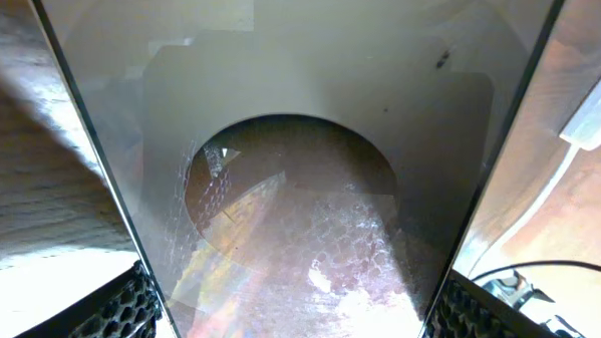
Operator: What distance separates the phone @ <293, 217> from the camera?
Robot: Its depth is about 8.3 cm.
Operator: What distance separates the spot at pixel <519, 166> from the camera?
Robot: Its depth is about 30.5 cm.
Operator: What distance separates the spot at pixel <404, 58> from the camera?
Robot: Its depth is about 6.6 cm.
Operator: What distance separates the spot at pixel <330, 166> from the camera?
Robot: Its depth is about 7.7 cm.
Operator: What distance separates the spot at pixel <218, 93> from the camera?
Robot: Its depth is about 6.9 cm.
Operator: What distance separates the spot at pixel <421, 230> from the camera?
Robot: Its depth is about 8.2 cm.
